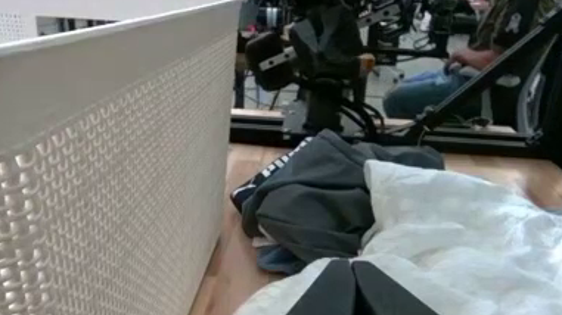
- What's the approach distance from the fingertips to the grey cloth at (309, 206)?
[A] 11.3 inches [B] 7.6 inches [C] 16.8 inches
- A
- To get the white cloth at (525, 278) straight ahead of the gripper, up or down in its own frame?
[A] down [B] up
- A
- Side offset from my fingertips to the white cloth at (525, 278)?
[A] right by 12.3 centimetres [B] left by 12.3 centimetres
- A
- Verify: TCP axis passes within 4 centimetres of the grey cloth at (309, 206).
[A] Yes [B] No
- B
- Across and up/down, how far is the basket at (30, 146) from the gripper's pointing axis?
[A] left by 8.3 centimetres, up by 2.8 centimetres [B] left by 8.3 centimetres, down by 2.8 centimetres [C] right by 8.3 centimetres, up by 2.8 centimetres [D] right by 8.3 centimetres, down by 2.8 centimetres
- A
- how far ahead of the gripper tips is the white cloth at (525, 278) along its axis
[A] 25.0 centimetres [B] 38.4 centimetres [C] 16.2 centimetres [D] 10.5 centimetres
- C
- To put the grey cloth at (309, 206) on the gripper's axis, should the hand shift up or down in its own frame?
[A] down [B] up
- A
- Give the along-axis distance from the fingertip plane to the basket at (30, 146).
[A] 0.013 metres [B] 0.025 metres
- B
